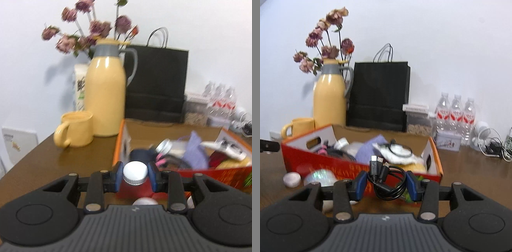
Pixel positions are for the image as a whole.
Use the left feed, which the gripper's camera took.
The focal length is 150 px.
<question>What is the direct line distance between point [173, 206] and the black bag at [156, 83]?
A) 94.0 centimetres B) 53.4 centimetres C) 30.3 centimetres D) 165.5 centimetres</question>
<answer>B</answer>
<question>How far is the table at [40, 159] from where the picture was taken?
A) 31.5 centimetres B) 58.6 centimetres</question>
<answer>A</answer>
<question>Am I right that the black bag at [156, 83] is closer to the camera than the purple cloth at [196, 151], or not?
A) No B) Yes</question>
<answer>A</answer>
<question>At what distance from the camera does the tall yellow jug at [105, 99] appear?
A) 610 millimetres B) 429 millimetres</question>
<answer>B</answer>
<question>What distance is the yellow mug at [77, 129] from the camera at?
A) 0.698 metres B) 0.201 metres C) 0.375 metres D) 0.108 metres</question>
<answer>C</answer>
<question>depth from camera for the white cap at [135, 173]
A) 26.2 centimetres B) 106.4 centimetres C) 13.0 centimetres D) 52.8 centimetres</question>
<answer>C</answer>
